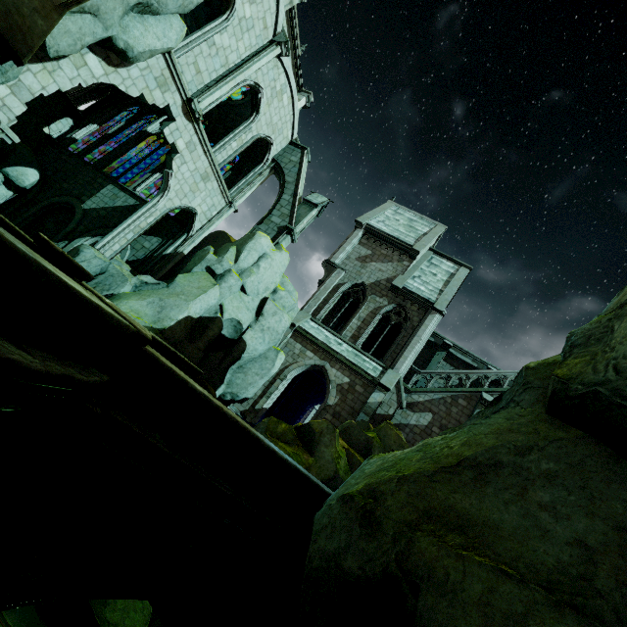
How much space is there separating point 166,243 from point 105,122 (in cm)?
1503

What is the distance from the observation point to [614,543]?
8.54 feet

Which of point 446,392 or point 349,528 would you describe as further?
point 446,392

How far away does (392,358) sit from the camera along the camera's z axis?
19.6 meters

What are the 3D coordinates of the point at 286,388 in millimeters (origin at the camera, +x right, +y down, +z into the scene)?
(-2205, 6133, 25656)

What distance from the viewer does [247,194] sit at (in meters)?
19.6

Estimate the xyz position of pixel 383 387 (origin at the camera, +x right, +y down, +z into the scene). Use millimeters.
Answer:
(3942, 4162, 17641)

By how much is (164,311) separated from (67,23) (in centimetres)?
911

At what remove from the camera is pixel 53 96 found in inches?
885

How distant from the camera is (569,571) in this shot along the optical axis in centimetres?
260

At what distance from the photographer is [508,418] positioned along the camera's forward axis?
4352 mm

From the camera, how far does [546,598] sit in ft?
7.92

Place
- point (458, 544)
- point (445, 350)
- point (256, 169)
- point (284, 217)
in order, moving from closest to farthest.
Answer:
point (458, 544), point (284, 217), point (256, 169), point (445, 350)

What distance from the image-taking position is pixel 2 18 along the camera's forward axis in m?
5.29

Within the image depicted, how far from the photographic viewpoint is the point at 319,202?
18.9 m

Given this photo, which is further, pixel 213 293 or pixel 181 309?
pixel 213 293

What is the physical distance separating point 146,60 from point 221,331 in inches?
440

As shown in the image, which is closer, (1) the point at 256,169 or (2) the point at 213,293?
(2) the point at 213,293

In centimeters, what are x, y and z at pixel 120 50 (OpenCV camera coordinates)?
(-664, -903, 1076)

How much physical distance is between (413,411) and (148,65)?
20.8 meters

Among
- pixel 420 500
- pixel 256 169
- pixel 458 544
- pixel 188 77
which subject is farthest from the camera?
pixel 256 169

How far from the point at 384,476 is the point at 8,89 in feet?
47.7

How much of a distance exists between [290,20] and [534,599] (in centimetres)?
2775
